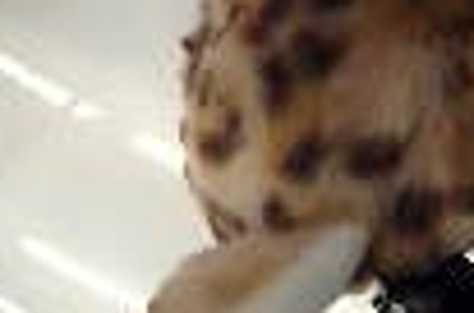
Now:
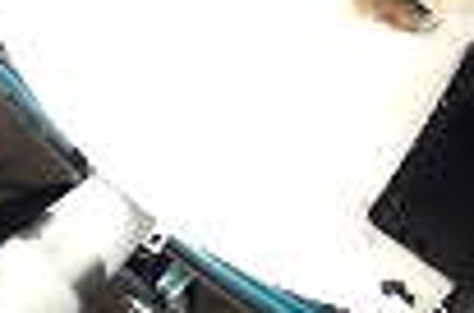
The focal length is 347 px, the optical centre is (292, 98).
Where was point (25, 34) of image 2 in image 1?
out of view
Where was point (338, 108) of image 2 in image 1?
[85, 296]
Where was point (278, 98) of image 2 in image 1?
[27, 270]
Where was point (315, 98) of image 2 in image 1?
[61, 282]
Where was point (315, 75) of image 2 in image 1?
[57, 264]
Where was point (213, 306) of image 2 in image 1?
out of view
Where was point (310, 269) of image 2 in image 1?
out of view
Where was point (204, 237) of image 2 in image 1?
out of view
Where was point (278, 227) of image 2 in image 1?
out of view
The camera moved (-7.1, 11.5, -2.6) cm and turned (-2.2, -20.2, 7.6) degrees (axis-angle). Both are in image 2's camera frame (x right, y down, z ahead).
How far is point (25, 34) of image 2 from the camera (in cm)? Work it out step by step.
In image 1: out of view, so can't triangulate
Estimated depth ≈ 30.6 cm
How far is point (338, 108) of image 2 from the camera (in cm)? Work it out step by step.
In image 1: (85, 296)
Lens distortion: too large to triangulate
Estimated depth ≈ 23.0 cm
